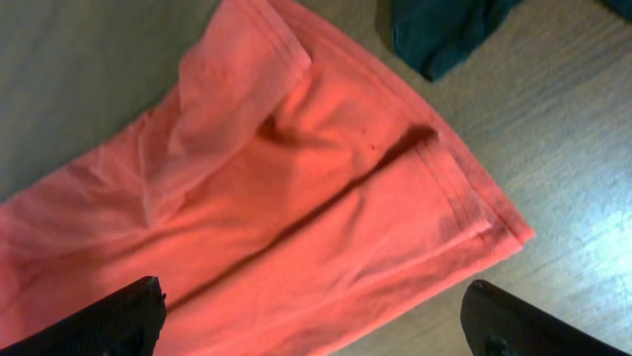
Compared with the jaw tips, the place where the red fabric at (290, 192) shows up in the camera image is higher.
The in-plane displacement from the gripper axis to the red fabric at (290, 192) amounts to 1.7 cm to the left and 3.6 cm down.
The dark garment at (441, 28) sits 17.3 cm from the gripper's fingertips.
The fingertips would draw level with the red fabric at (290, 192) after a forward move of 13.7 cm.
